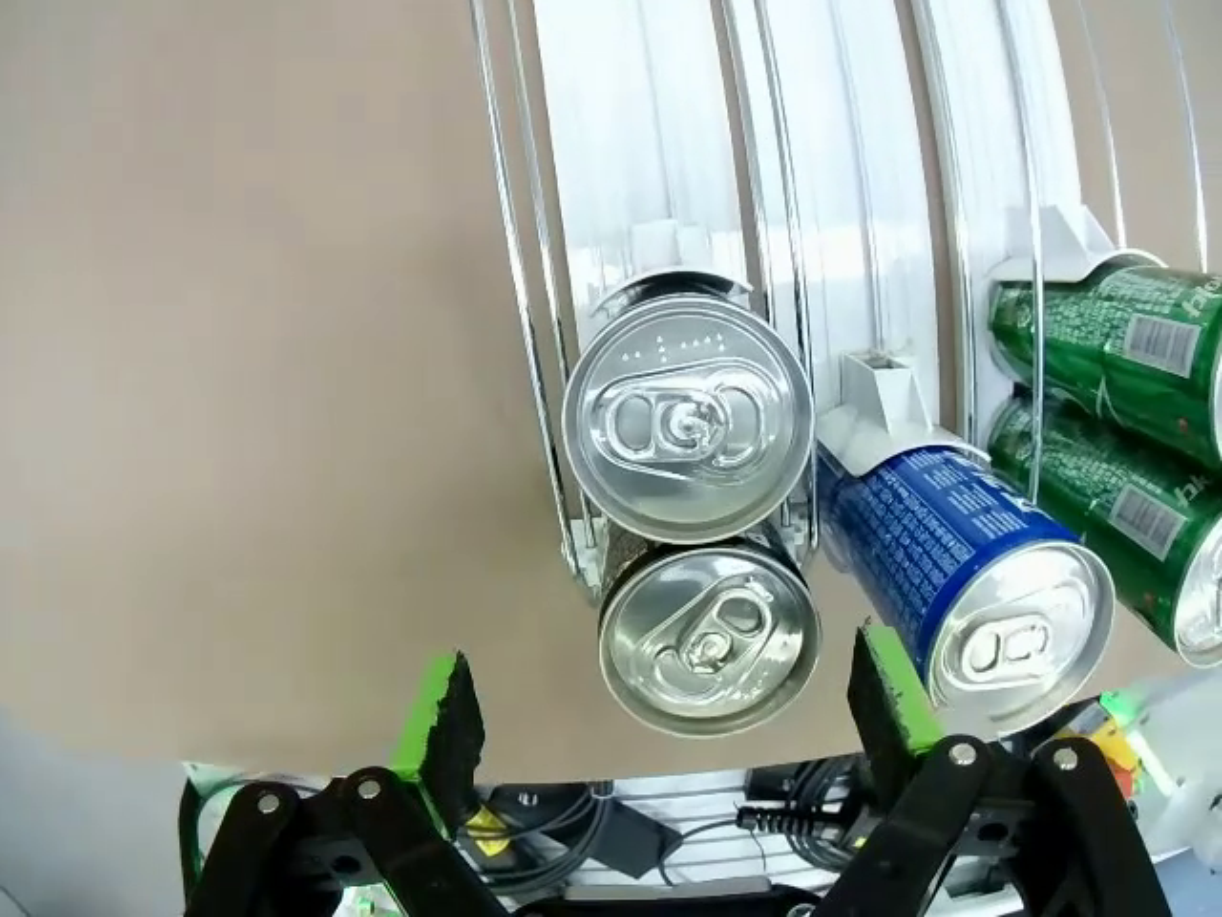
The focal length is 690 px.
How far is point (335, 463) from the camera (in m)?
0.28
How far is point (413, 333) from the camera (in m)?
0.26
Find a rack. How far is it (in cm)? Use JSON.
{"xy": [631, 115], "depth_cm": 22.5}
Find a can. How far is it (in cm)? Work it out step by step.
Location: (688, 423)
Opposite edges: (658, 299), (717, 537)
Span in pixels = √((717 − 658)² + (537 − 299)²) = 245 px
Real span ≈ 5.1 cm
Distance from the camera = focal length × real span ÷ span in pixels = 690 × 5.1 ÷ 245 = 14.4 cm
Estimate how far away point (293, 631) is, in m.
0.31
